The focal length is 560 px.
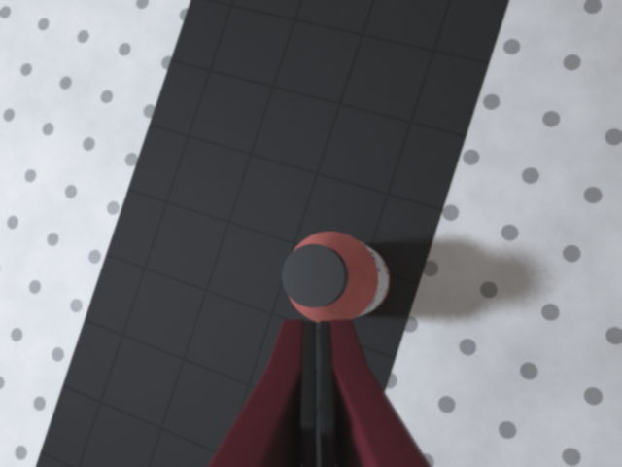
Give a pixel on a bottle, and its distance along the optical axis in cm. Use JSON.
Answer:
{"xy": [330, 276], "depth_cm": 26.2}

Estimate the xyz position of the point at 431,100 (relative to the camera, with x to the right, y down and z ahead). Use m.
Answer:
(0.086, -0.095, 0.403)

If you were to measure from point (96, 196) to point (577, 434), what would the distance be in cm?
39.0

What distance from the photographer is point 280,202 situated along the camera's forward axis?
42.0cm

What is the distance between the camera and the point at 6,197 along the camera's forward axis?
18.57 inches

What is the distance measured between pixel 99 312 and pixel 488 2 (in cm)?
37.2

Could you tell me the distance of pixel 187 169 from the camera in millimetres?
438

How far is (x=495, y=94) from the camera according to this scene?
39.4 cm

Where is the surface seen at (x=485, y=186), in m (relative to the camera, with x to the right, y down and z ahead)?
(0.121, -0.033, 0.390)

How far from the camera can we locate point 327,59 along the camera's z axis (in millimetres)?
422

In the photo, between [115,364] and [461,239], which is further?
[115,364]

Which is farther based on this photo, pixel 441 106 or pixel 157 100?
pixel 157 100

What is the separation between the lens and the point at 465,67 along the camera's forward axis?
0.400 metres

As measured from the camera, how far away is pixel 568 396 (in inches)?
14.41

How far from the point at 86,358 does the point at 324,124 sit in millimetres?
259

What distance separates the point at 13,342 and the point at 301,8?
352 mm

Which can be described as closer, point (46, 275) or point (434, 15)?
point (434, 15)

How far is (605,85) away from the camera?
0.379m
